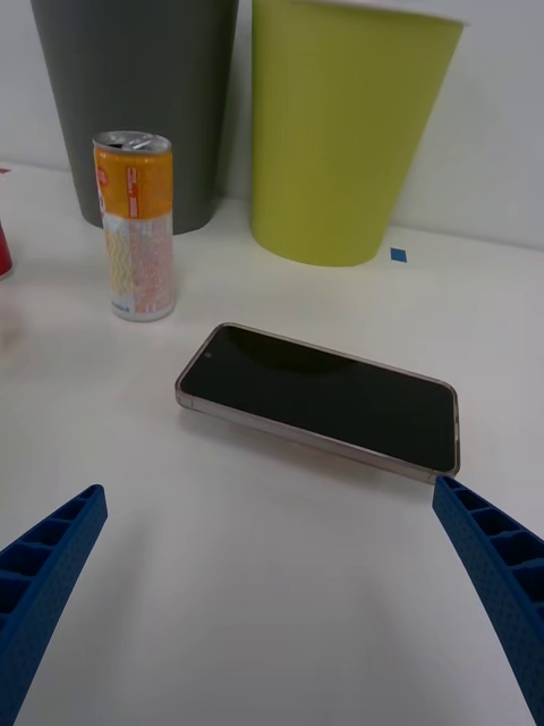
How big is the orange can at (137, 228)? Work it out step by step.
Actual span ≈ 13.8 cm
Edges: (131, 131), (143, 320)
Apparent span = √((143 − 131)² + (320 − 131)²) = 189 px
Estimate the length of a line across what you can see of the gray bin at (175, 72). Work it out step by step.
Actual span ≈ 16.4 cm
Edges: (59, 116), (222, 116)
Apparent span = 222 − 59 = 163 px
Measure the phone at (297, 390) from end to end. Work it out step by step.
Actual span ≈ 16.1 cm
Edges: (193, 358), (457, 439)
Apparent span = √((457 − 193)² + (439 − 358)²) = 276 px
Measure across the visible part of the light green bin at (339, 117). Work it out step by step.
Actual span ≈ 16.7 cm
Edges: (253, 132), (422, 132)
Apparent span = 422 − 253 = 169 px
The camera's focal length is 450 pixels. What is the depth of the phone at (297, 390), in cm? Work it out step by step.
Distance from the camera = focal length × actual span ÷ apparent span = 450 × 16.1 ÷ 276 = 26.3 cm
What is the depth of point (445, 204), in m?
0.602
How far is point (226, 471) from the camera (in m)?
0.259
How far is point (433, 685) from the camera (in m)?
0.184
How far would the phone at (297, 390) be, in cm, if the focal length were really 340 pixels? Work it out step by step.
Distance from the camera = focal length × actual span ÷ apparent span = 340 × 16.1 ÷ 276 = 19.8 cm
